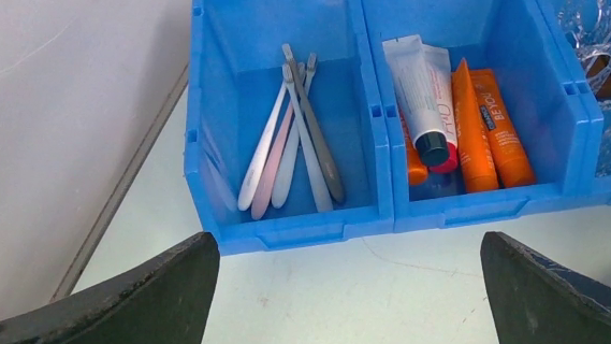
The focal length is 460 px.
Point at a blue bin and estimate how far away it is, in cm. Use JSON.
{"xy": [296, 9], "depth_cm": 46.5}
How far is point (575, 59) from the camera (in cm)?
37.6
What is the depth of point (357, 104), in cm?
49.6
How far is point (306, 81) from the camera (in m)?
0.50
